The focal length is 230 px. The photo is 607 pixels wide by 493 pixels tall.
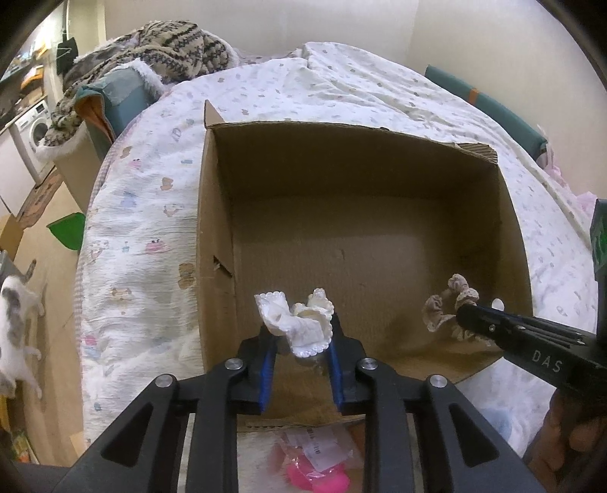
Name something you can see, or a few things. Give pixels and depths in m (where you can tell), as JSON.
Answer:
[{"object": "white lace-edged scrunchie", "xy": [300, 322]}, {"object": "cat", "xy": [15, 326]}, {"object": "open cardboard box", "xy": [213, 243], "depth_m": 0.137}, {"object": "white printed quilt", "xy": [144, 228], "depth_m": 0.239}, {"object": "knitted blanket", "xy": [163, 49]}]

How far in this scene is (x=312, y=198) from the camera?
24.0 centimetres

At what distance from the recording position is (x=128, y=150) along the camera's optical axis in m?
0.272

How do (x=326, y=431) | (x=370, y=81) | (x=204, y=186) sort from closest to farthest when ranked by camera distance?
(x=204, y=186) < (x=326, y=431) < (x=370, y=81)

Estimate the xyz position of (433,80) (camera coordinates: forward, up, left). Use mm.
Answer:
(953, 1098, -819)

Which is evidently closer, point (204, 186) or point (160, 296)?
point (204, 186)

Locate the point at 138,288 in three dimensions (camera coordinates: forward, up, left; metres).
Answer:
(0.204, -0.032, 0.172)

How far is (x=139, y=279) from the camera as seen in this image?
0.682ft

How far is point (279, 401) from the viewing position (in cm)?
13.3

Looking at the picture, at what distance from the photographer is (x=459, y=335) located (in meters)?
0.167

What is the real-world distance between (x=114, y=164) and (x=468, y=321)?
0.487 meters

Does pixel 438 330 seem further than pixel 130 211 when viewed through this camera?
No

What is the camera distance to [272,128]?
5.46 inches

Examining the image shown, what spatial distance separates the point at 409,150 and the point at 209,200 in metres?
0.161

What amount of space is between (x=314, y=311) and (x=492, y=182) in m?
0.248

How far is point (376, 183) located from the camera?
22.2 centimetres

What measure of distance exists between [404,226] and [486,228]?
105 mm

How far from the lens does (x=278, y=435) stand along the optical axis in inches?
5.95
